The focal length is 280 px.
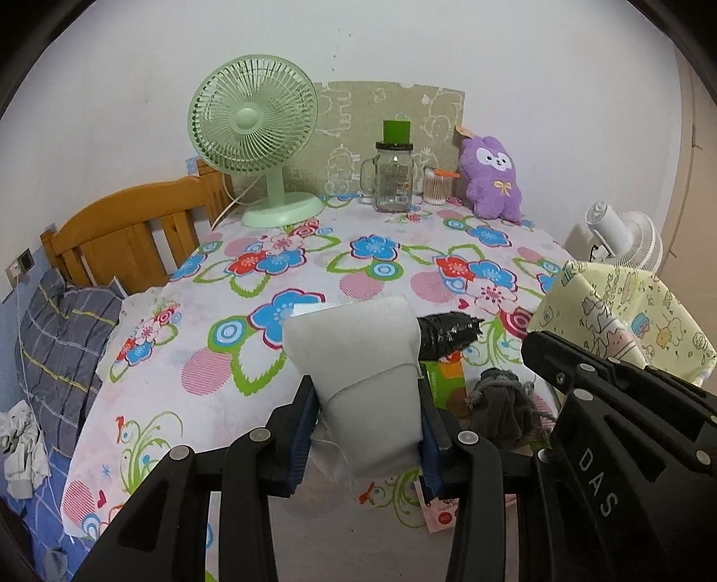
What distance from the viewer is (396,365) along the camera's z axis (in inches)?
4.19

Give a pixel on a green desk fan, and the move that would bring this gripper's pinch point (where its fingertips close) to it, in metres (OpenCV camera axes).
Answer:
(256, 134), offset (-0.159, -0.304, 0.201)

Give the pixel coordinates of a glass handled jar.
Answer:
(392,179)

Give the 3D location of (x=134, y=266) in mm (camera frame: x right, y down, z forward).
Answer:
(-719, -147, 647)

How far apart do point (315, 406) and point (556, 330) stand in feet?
0.702

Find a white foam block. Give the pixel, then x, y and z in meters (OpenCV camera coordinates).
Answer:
(359,358), at (-0.001, 0.018, 0.108)

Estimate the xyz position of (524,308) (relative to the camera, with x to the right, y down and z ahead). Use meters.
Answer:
(0.198, -0.005, 0.293)

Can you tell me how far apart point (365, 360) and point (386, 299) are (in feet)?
0.118

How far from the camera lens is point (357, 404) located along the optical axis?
3.82 inches

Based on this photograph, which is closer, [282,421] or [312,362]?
[282,421]

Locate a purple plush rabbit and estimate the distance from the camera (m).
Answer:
(491, 179), 0.484 m

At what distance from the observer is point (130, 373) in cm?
21.6

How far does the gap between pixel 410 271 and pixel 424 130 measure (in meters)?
0.417

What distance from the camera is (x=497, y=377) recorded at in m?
0.180

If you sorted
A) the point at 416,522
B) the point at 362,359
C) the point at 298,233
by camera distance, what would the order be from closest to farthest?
the point at 362,359 < the point at 416,522 < the point at 298,233

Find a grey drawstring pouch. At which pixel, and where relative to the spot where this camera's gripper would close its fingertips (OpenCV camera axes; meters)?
[502, 403], offset (0.094, 0.026, 0.029)

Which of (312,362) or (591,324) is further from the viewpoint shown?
(591,324)

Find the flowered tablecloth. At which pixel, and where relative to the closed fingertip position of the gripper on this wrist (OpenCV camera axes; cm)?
(251, 385), offset (-9.4, 2.8, 8.8)

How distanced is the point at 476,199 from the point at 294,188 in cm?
41.9

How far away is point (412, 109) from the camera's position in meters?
0.492

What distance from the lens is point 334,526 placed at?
5.32 inches

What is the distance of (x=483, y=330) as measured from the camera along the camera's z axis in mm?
266

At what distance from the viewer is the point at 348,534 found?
5.14 inches
